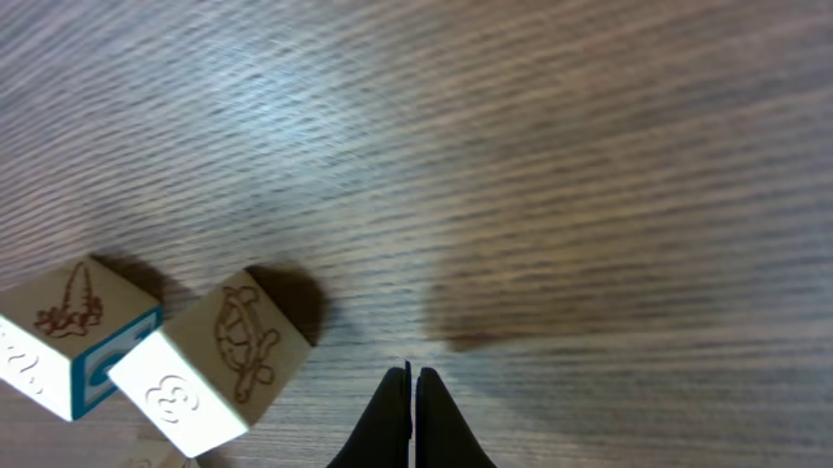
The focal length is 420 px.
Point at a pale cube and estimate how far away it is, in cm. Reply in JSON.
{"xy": [210, 369], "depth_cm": 9.3}
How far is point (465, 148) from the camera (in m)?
0.083
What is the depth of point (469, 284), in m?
0.095
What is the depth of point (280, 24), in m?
0.085
